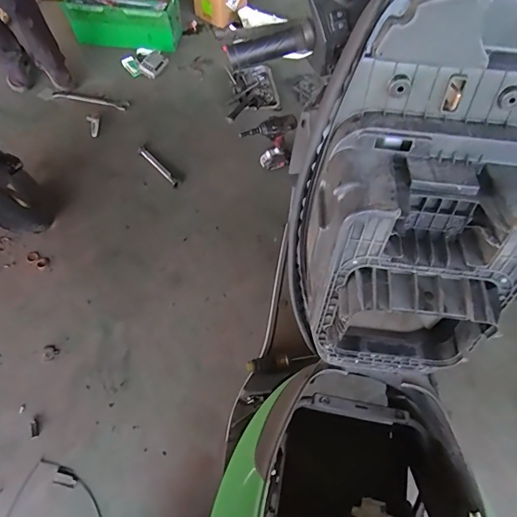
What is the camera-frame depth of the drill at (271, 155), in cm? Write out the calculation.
Opposite edges: (293, 115), (263, 168)
True size parallel to the image plane ≈ 25.9 cm
Size in pixels = √((293 - 263)² + (168 - 115)²) = 61 px
Focal length ≈ 400 px
Distance from the camera = focal length · true size / size in pixels = 400 · 25.9 / 61 = 169.8 cm
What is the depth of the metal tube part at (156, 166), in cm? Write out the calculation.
Opposite edges: (139, 147), (177, 185)
True size parallel to the image plane ≈ 23.7 cm
Size in pixels = √((177 - 139)² + (185 - 147)²) = 54 px
Distance from the camera = focal length · true size / size in pixels = 400 · 23.7 / 54 = 175.6 cm
